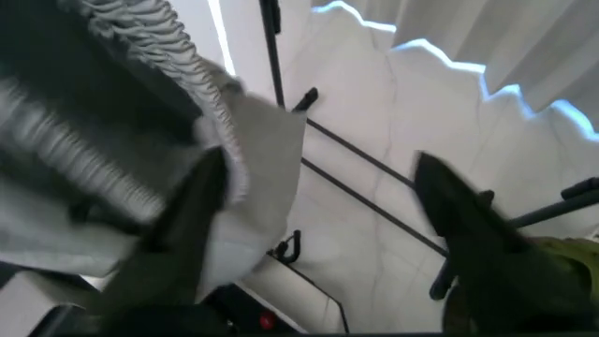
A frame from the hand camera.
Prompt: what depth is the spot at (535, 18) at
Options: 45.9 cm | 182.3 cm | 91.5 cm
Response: 91.5 cm

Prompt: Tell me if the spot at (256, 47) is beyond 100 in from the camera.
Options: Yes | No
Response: No

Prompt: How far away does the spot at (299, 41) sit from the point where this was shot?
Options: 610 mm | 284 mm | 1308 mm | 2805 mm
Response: 1308 mm

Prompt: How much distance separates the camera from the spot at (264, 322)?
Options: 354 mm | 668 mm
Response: 668 mm

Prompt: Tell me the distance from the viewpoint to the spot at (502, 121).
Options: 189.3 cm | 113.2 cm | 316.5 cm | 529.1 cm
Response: 113.2 cm

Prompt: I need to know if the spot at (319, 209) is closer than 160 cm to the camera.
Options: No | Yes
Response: Yes

